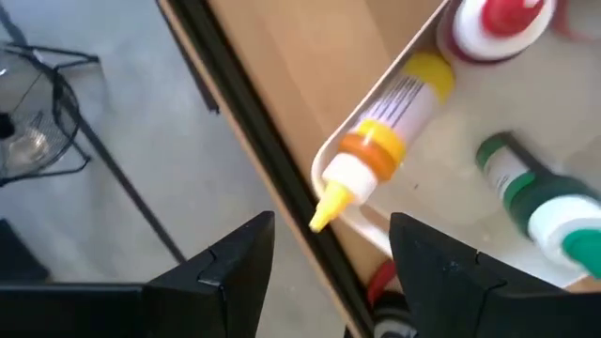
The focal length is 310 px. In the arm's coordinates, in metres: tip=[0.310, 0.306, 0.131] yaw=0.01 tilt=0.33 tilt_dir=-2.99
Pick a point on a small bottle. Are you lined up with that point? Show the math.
Small bottle: pixel (377, 141)
Where the gripper would land: (354, 176)
Error right in the image ≈ 0.008 m
Error up in the image ≈ 0.015 m
Image right, in the arm's axes = (cos(yaw), sin(yaw)) = (cos(0.01), sin(0.01)) = (1.000, 0.010)
Image up, in the arm's axes = (-sin(yaw), cos(yaw)) = (-0.010, 1.000)
Move = error right × image right + error up × image up = 0.008 × (1.000, 0.010) + 0.015 × (-0.010, 1.000) = (0.008, 0.015) m
New position = tip + move = (0.310, 0.306) + (0.008, 0.015) = (0.318, 0.321) m
Distance to move = √(0.008² + 0.015²) = 0.017 m
Lined up (within 0.02 m)? 0.017 < 0.02, so yes
